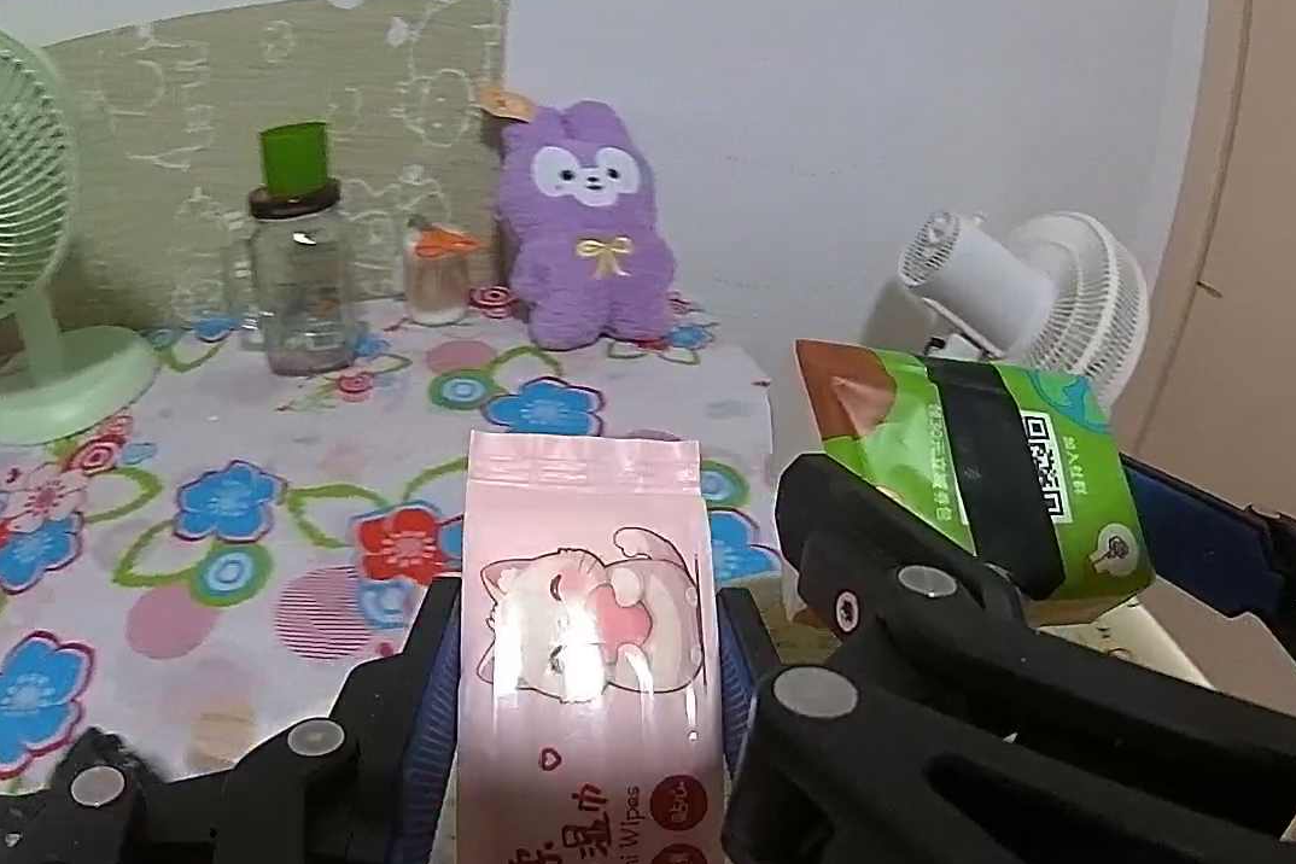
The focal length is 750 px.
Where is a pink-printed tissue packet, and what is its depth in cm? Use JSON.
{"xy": [587, 701], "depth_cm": 10.3}
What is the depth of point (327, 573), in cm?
37.0
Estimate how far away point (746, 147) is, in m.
0.71
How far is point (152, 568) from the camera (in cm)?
36.1
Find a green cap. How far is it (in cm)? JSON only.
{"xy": [291, 151], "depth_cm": 47.3}
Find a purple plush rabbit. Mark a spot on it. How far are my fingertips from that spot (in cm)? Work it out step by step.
Where the fingertips would meet: pixel (583, 603), depth ≈ 13.1 cm
Purple plush rabbit: pixel (593, 270), depth ≈ 57.4 cm
Ahead = object depth − fingertip depth = 57.4 − 13.1 = 44.3 cm
Right of the fingertips ≈ 0.7 cm
Down from the fingertips ≈ -14.3 cm
Distance = √(ahead² + right² + down²) = √(44.3² + 0.7² + (-14.3)²) = 46.6 cm
